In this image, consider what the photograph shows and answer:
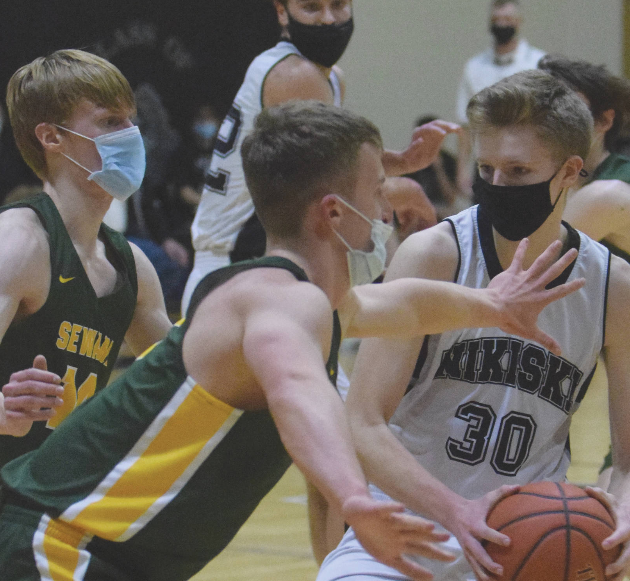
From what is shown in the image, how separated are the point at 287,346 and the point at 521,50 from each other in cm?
1799

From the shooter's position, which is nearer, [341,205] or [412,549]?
[412,549]

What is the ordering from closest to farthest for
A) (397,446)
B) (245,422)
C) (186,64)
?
(245,422), (397,446), (186,64)

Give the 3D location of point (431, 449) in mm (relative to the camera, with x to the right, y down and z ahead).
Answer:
(262, 357, 5476)

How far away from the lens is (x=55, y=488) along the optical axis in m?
4.21

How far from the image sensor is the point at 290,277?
394 centimetres

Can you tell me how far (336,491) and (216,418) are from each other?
0.65 m

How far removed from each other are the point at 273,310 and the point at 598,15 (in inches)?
932

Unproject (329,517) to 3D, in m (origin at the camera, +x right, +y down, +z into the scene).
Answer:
(0.05, 0.75, 8.00)

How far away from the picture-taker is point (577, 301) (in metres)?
5.44

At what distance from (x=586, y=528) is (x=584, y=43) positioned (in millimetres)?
22556

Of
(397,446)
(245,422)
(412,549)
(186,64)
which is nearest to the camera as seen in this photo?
(412,549)

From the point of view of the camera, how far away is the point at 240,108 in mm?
9075

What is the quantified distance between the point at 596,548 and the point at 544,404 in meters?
0.72

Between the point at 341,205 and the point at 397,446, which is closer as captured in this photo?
the point at 341,205

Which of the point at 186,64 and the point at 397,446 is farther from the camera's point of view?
the point at 186,64

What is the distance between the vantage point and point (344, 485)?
3.44 metres

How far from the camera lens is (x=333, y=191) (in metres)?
4.17

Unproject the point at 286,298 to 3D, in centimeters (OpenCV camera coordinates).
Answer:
(-4, 1, 382)

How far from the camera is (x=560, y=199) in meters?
5.54

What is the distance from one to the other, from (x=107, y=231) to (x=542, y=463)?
1264 mm

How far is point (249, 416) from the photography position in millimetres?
4046

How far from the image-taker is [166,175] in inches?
881
